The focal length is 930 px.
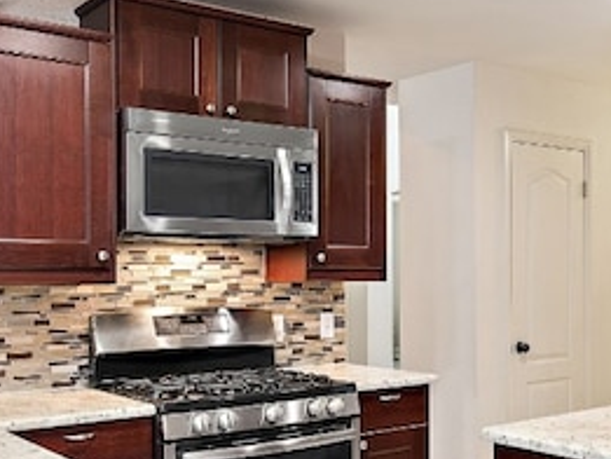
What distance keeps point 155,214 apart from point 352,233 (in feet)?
3.09

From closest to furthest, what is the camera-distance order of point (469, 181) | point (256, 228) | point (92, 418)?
point (92, 418), point (256, 228), point (469, 181)

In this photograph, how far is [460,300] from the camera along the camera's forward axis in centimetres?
501

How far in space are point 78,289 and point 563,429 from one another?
2092 millimetres

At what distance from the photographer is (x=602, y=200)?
555 cm

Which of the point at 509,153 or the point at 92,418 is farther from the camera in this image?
the point at 509,153

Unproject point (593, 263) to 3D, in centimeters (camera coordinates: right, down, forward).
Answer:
(172, 20, 544)

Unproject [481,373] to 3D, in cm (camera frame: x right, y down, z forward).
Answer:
(93, 76, 484)

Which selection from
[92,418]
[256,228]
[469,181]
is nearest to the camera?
[92,418]

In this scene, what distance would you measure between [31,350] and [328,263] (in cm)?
122

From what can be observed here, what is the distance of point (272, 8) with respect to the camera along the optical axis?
422 cm

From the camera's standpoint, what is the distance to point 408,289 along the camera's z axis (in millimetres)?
5425

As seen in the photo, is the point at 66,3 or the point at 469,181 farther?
the point at 469,181

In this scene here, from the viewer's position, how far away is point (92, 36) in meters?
3.50

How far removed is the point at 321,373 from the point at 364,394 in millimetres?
334

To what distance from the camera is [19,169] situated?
3322 mm

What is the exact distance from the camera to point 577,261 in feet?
17.6

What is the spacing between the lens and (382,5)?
13.6ft

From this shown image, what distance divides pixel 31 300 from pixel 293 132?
1.19m

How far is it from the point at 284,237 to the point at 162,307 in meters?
0.58

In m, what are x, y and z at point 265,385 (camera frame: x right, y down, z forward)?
(-0.15, 0.59, 3.56)

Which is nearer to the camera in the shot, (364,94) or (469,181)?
(364,94)

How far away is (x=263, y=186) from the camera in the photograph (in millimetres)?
3769
